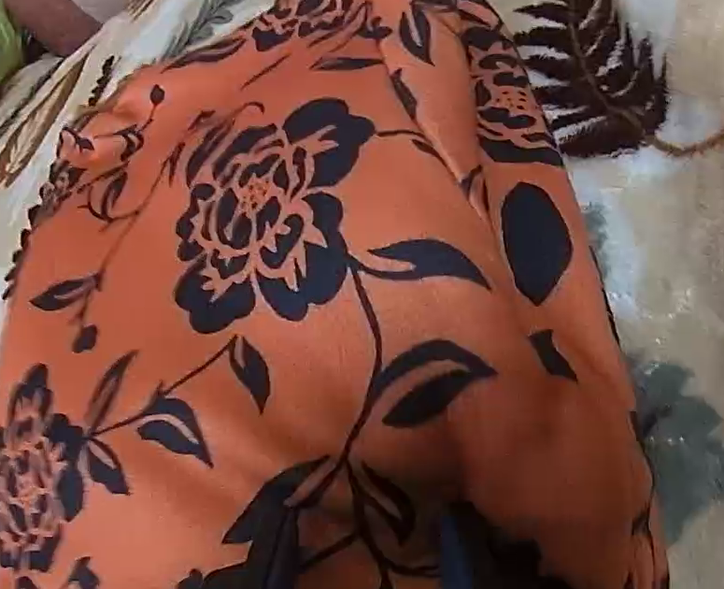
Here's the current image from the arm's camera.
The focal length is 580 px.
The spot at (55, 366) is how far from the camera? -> 0.178 meters
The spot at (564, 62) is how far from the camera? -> 0.194 meters
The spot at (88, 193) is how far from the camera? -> 0.235 meters
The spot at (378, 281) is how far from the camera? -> 0.129 meters
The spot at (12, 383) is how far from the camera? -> 0.187 meters
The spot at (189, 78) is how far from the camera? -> 0.257 meters
